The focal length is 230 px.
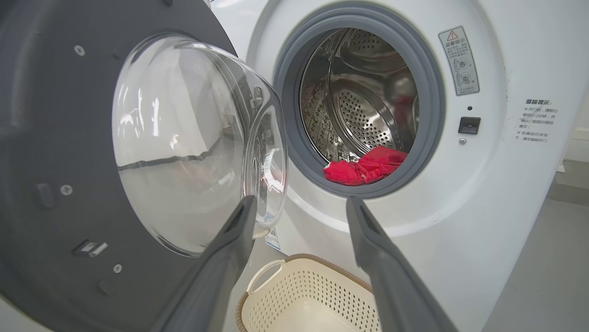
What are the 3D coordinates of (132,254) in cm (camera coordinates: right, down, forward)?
(-14.2, 6.4, 19.7)

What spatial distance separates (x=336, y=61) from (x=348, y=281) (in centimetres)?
64.9

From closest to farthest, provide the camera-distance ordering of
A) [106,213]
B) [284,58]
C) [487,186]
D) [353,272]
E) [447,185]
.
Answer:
[106,213], [487,186], [447,185], [284,58], [353,272]

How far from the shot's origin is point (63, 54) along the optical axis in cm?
15.1

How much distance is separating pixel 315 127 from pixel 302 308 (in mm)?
531

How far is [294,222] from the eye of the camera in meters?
0.604

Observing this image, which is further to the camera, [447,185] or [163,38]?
[447,185]

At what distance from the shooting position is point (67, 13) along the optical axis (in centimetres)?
15.2

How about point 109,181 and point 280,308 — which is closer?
point 109,181

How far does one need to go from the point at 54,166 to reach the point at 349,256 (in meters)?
0.503

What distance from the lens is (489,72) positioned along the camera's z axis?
0.249 m

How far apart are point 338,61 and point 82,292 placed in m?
0.793

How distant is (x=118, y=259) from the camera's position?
18.2 cm

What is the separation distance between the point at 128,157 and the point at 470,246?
0.446 metres

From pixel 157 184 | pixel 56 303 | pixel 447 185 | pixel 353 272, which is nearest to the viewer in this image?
pixel 56 303

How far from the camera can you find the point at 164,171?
0.219 meters

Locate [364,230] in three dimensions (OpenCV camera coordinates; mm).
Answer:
(26, 17, 81)

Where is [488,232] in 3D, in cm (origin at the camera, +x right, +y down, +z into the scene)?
(27.2, 6.9, 30.5)

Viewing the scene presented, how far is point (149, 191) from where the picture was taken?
21.1cm

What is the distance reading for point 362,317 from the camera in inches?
19.31

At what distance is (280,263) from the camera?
0.537m

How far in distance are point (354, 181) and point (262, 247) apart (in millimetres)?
462

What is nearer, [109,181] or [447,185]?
[109,181]
